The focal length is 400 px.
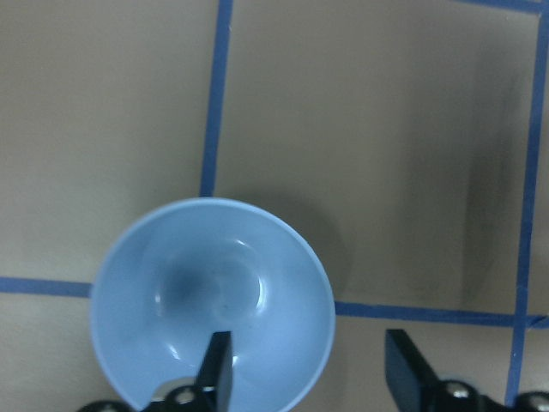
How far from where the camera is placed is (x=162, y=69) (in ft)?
0.923

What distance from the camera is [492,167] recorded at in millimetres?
312

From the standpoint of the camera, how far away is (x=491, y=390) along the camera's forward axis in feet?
1.056

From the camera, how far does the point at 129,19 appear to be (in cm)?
27.7

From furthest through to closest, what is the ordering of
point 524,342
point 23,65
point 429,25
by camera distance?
point 524,342 > point 429,25 > point 23,65

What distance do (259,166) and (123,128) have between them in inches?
3.88

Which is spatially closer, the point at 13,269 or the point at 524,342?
the point at 13,269

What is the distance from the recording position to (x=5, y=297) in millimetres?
274

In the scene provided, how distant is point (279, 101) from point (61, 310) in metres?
0.213

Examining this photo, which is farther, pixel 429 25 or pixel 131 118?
pixel 429 25

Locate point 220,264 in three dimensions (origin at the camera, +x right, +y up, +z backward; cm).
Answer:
(-4.2, -4.1, -27.6)

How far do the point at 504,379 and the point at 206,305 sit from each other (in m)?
0.247

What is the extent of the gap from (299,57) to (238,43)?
45 mm

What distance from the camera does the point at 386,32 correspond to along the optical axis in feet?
0.976

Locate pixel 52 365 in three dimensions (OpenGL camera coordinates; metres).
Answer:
(-0.159, -0.112, -0.278)

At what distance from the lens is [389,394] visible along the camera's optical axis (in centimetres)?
31.3

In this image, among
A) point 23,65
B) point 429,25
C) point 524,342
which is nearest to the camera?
point 23,65

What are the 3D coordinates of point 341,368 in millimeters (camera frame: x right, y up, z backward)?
(46, -125, -306)

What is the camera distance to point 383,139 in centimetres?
30.1

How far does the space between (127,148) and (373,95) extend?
0.182 m

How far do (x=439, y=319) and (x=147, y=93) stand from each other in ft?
0.905

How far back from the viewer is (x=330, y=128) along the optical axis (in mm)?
296

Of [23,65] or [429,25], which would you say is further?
[429,25]
